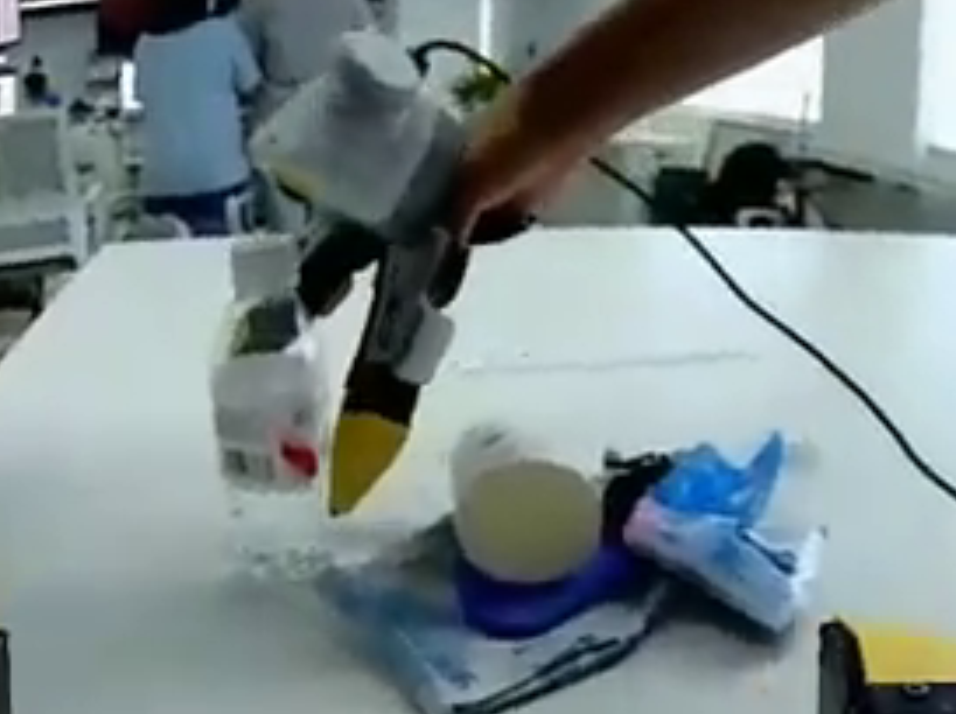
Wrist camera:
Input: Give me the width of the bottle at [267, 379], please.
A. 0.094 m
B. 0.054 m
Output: B
